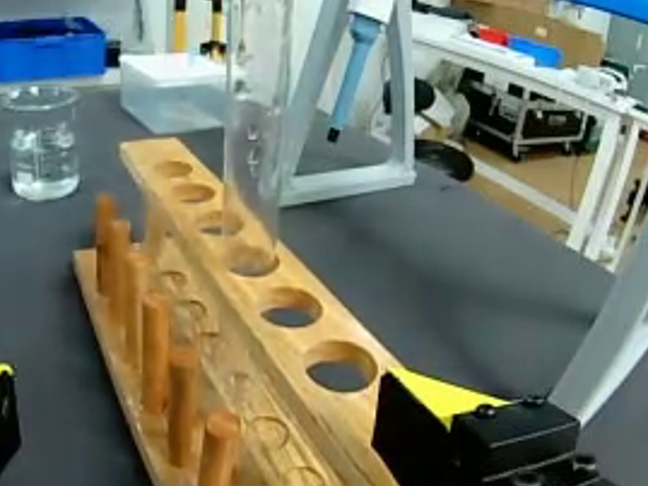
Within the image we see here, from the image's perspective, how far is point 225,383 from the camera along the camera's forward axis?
222 millimetres

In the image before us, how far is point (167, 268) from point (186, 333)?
0.199 feet

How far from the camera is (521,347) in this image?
304 millimetres

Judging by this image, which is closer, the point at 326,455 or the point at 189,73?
the point at 326,455

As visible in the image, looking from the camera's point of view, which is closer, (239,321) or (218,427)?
(218,427)

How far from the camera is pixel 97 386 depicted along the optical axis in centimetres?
22.4

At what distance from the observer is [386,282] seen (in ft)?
1.139

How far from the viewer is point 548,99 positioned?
3.124 m

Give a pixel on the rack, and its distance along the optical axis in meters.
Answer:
[227,383], 0.222 meters

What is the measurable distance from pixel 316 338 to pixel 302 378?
19 millimetres

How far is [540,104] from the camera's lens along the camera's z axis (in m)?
3.067

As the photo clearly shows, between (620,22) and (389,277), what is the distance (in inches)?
237.75

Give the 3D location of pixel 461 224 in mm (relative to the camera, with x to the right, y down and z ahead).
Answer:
(123, -14, 443)

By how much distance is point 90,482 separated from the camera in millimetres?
178

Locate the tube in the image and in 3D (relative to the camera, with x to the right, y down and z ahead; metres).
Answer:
(261, 56), at (-0.018, -0.056, 0.145)

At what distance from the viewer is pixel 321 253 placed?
0.366 m

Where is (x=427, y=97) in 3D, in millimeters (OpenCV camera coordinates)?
(425, -557, 1925)

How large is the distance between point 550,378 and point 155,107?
463 millimetres

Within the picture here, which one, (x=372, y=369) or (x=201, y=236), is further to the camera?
(x=201, y=236)
